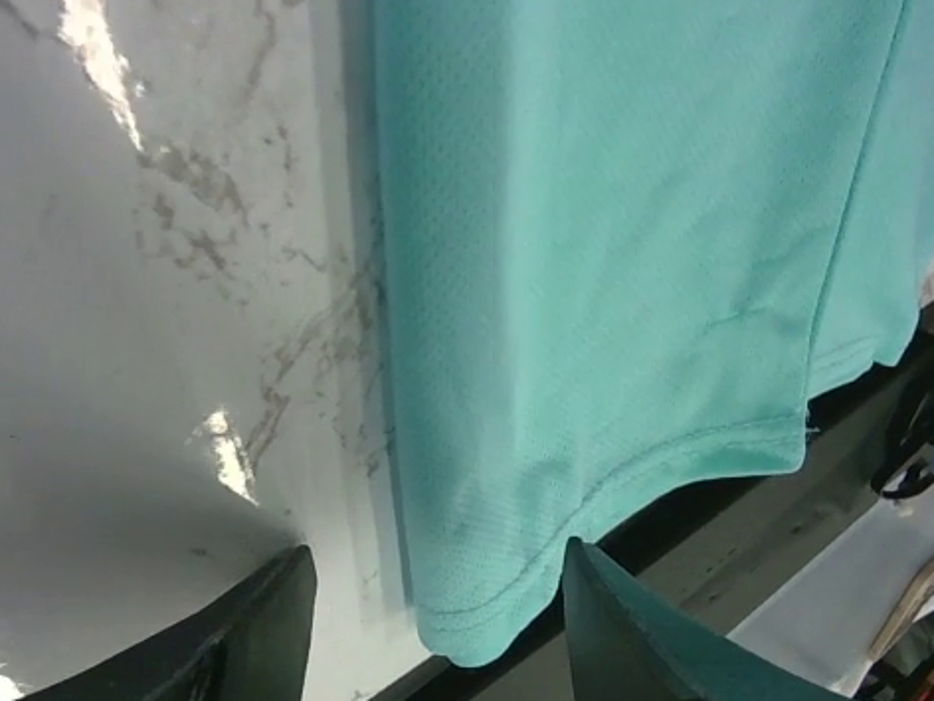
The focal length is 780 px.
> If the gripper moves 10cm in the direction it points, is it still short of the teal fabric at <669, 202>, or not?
no
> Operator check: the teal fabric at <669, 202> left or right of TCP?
right
